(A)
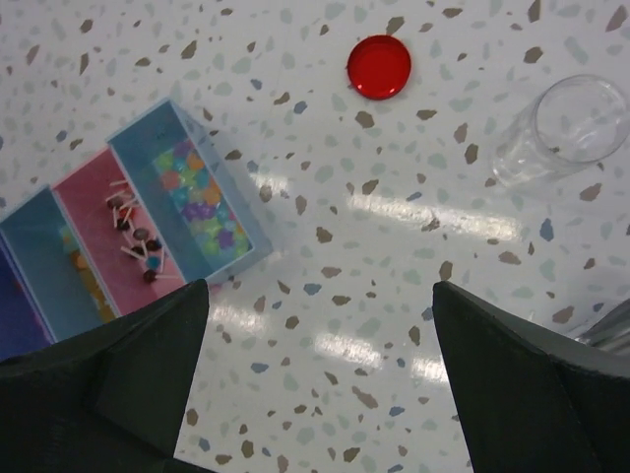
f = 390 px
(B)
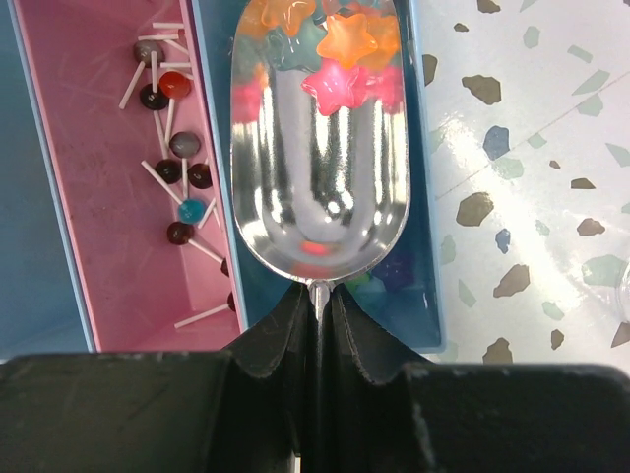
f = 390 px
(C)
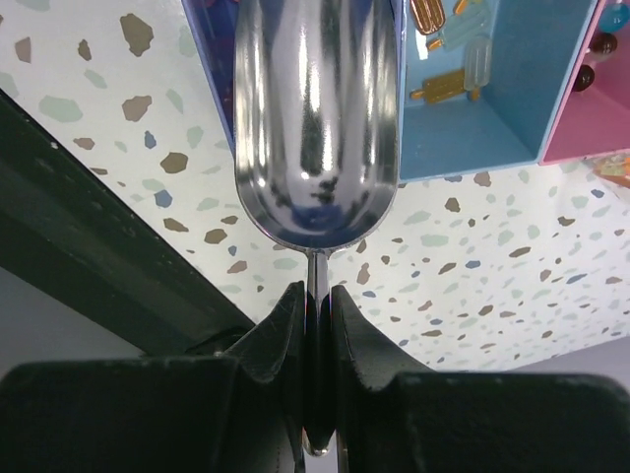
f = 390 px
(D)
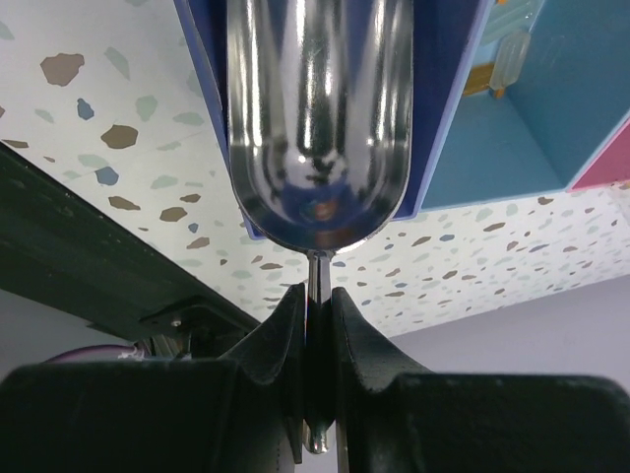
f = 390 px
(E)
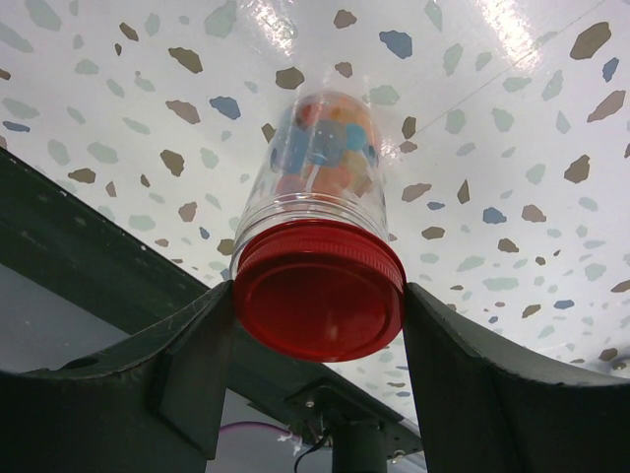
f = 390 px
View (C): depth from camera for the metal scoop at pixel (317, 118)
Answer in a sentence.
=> Relative to the camera, the metal scoop at pixel (317, 118) sits at a depth of 11.1 centimeters.
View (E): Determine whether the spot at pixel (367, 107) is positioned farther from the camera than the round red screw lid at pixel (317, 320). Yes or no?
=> yes
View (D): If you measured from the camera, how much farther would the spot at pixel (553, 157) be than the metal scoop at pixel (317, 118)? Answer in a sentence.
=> Along the optical axis, the spot at pixel (553, 157) is offset behind the metal scoop at pixel (317, 118) by 6.7 centimeters.
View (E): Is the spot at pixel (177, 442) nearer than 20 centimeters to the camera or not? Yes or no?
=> yes
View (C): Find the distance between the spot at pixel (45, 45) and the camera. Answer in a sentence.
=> The depth of the spot at pixel (45, 45) is 19.2 centimeters.
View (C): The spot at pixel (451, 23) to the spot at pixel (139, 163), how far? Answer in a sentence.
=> The 3D distance between the spot at pixel (451, 23) and the spot at pixel (139, 163) comes to 20.3 centimeters.
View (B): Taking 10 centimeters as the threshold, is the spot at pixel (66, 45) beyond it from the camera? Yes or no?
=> yes
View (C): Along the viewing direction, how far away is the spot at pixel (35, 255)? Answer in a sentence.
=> The depth of the spot at pixel (35, 255) is 28.3 centimeters.
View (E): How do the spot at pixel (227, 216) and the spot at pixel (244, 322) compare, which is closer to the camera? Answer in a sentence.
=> Between the spot at pixel (227, 216) and the spot at pixel (244, 322), the one closer to the camera is the spot at pixel (244, 322).
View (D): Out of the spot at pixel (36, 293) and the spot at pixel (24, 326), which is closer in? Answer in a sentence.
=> In the depth comparison of the spot at pixel (36, 293) and the spot at pixel (24, 326), the closer one is the spot at pixel (36, 293).
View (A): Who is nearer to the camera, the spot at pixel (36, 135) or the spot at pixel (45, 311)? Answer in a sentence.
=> Between the spot at pixel (45, 311) and the spot at pixel (36, 135), the nearer to the camera turns out to be the spot at pixel (45, 311).
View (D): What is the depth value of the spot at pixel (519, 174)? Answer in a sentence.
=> Along the camera's viewing axis, the spot at pixel (519, 174) is 17.7 centimeters out.
